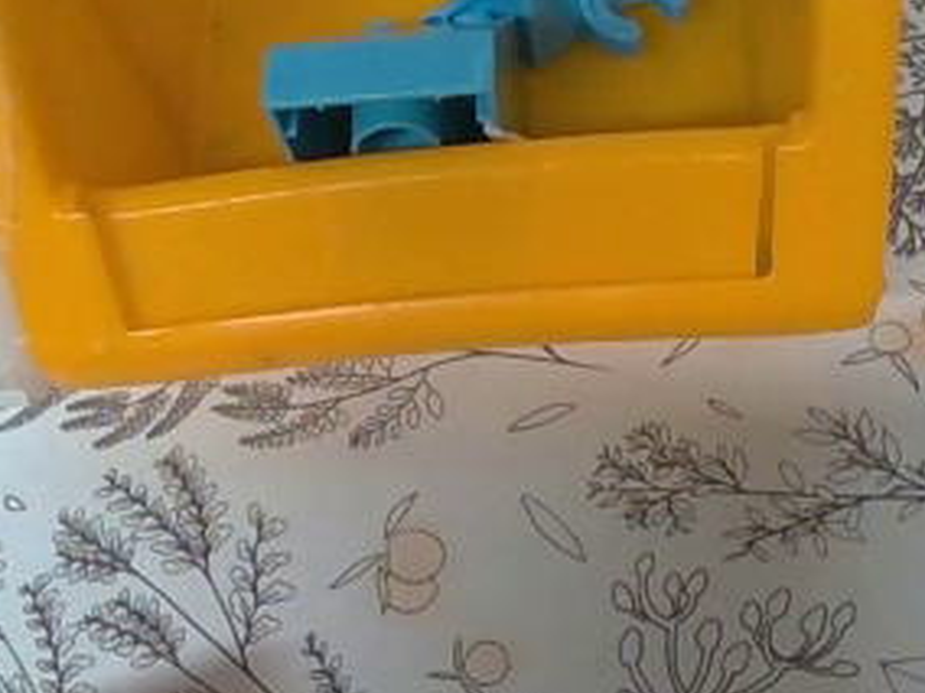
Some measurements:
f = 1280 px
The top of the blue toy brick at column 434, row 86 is 5.1 centimetres above the tabletop.
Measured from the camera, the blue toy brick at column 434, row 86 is 16.7 centimetres away.
